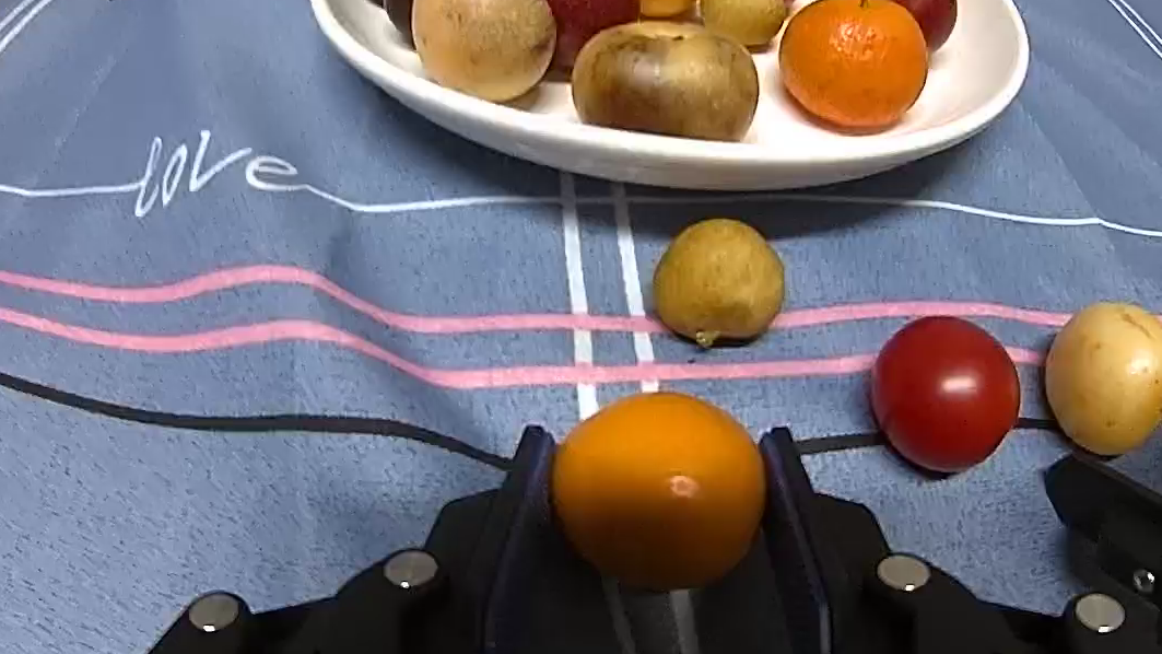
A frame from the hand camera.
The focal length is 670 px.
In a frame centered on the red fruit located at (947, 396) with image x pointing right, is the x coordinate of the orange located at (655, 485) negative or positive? negative
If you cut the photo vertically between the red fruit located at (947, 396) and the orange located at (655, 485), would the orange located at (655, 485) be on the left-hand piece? yes
